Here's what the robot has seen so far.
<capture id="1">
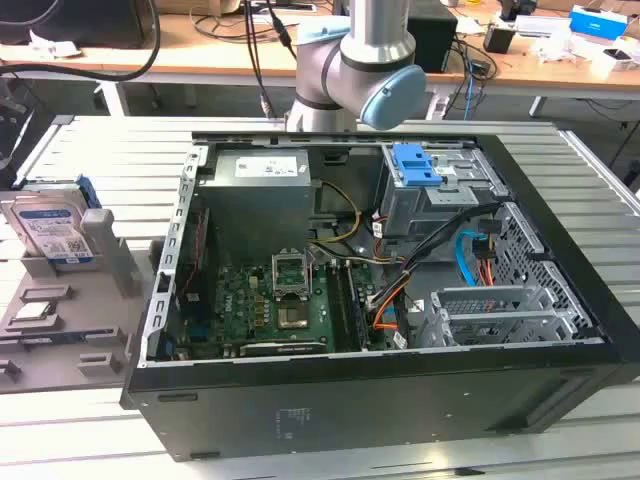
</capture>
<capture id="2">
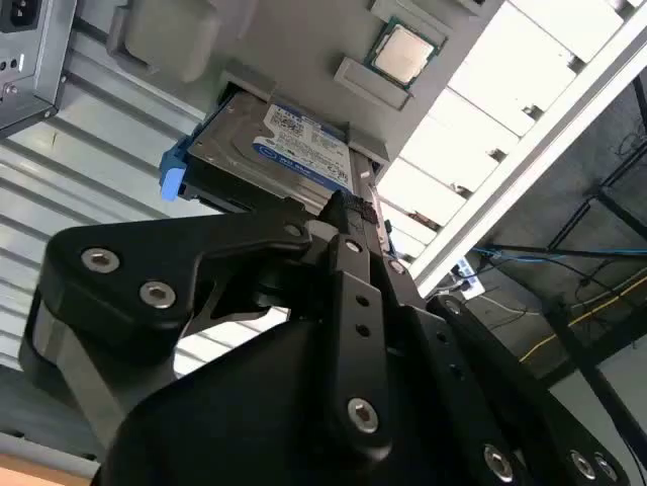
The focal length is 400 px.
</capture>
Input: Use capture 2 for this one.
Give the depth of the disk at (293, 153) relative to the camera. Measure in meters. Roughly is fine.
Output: 0.22 m
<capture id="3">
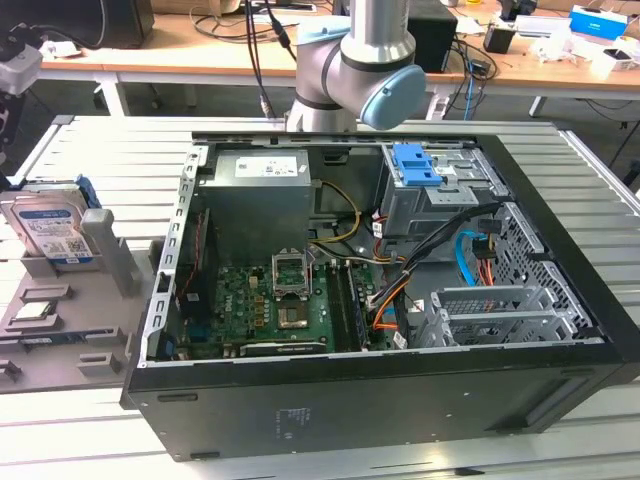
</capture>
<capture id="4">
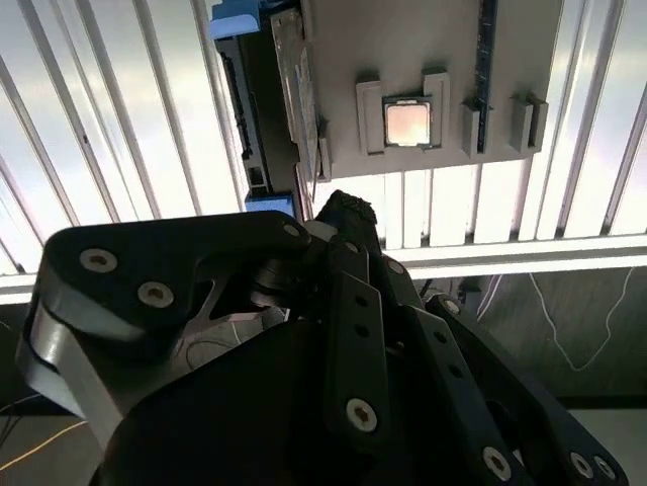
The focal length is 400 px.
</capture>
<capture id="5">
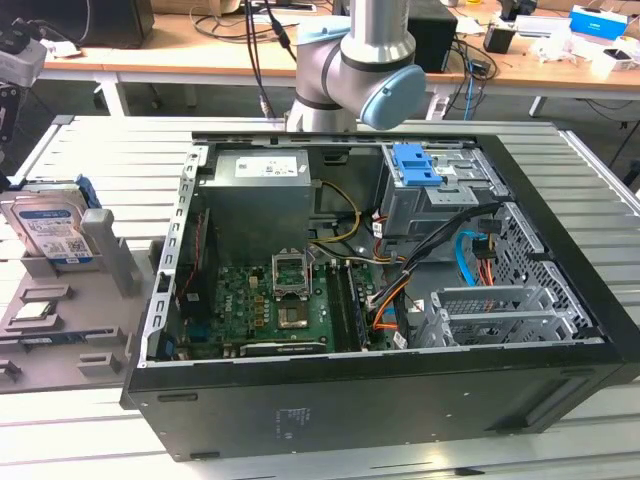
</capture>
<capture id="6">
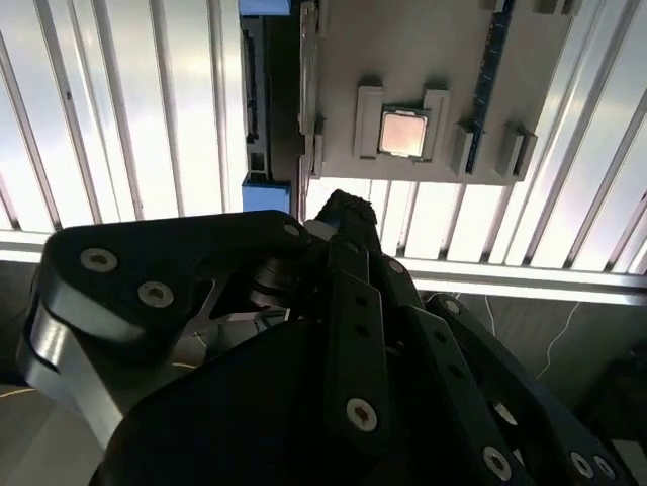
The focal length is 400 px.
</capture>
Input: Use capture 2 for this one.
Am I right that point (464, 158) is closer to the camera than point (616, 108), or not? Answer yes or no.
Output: yes
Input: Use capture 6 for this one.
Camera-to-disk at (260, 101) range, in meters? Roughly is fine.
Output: 0.15 m
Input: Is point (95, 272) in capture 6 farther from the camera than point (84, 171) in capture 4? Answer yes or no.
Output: no
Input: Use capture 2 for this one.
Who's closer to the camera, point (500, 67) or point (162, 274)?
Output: point (162, 274)
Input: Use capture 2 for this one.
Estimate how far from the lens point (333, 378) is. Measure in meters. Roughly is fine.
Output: 0.07 m
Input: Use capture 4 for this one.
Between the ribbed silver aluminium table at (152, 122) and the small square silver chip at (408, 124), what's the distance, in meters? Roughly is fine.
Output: 0.20 m
